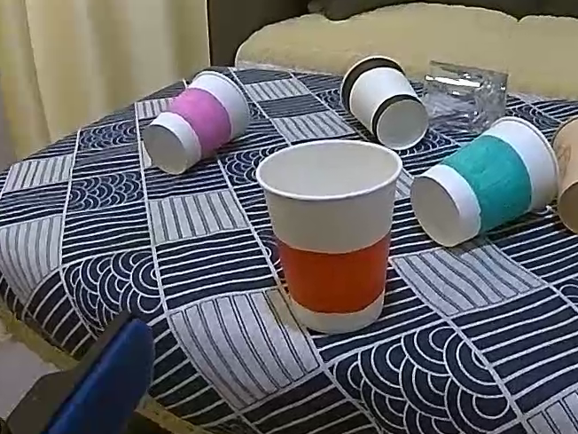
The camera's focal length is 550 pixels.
Q: To slide the blue patterned cloth located at (464,402) away from the centre of the photo, which side of it should I push, right or left?
A: Left
Q: In a 1x2 grid whose cells are indexed by increasing x, which cell contains the blue patterned cloth located at (464,402), column 0 or column 1?
A: Column 1
